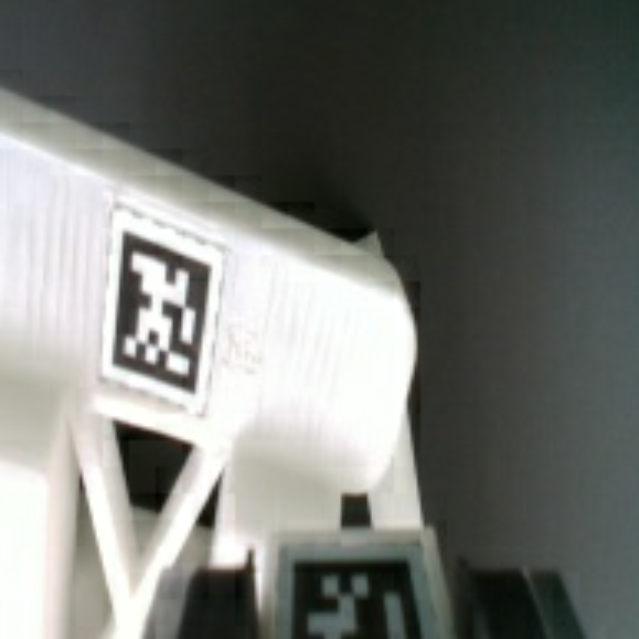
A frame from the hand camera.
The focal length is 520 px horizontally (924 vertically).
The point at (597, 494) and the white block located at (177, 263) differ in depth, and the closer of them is the white block located at (177, 263).
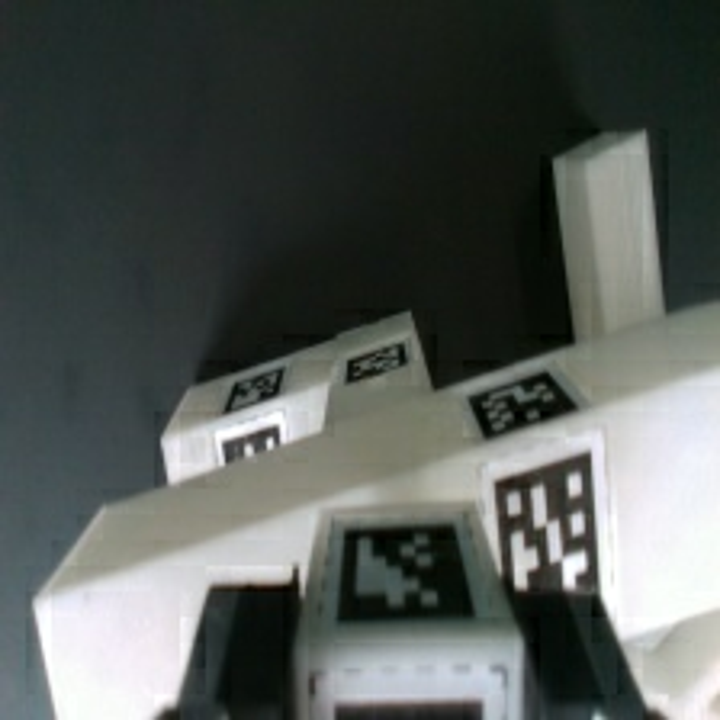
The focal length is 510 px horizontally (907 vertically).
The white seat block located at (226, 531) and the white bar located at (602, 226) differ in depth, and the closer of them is the white seat block.
